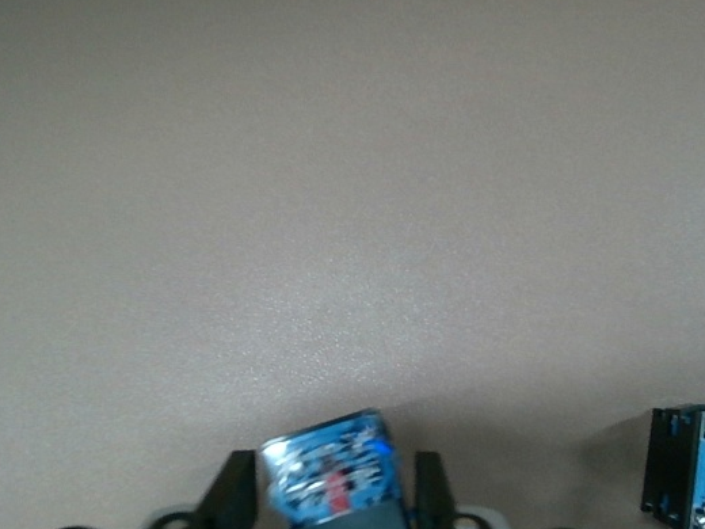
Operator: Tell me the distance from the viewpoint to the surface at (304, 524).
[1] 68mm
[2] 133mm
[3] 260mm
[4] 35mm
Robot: 2
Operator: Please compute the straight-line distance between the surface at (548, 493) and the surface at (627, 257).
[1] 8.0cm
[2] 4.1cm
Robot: 1
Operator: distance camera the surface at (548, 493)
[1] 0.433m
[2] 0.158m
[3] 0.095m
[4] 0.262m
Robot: 2
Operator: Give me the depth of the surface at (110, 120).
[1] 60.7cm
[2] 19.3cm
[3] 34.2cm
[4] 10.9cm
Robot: 2
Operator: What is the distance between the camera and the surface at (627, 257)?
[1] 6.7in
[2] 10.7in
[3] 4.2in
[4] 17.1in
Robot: 1
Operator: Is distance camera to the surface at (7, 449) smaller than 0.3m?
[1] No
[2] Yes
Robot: 2
